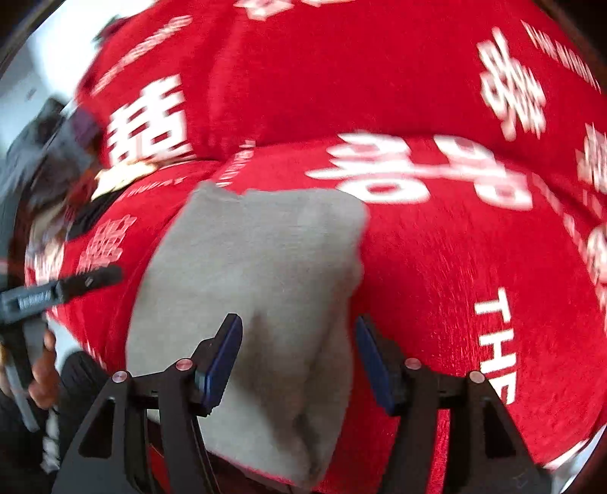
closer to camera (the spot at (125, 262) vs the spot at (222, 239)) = the spot at (222, 239)
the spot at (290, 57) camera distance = 30 cm
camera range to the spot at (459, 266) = 18 cm
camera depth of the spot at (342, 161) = 35 cm
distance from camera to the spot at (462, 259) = 19 cm
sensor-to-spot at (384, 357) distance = 8 cm
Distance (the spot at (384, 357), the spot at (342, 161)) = 33 cm
